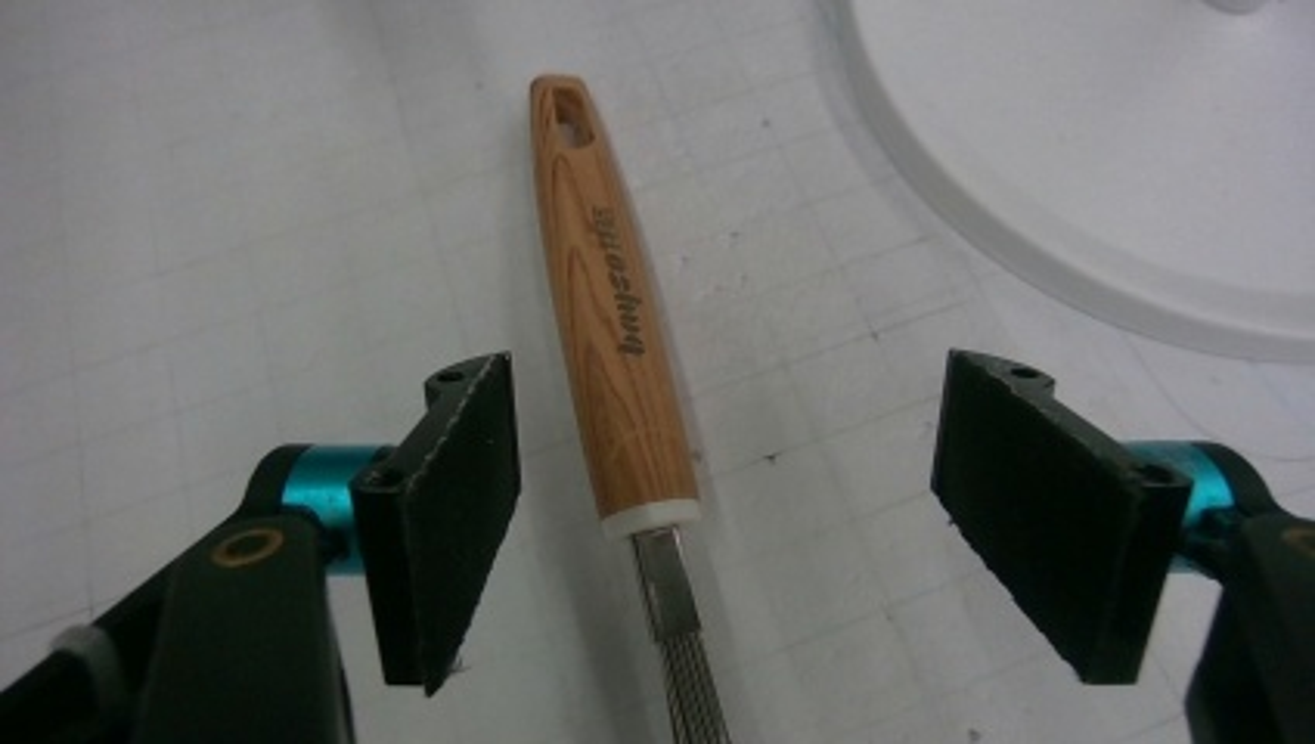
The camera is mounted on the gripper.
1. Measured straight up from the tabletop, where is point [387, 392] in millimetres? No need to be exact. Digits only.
0
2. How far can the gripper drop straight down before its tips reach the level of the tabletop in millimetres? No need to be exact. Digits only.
45
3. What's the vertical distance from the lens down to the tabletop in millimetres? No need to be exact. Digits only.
153
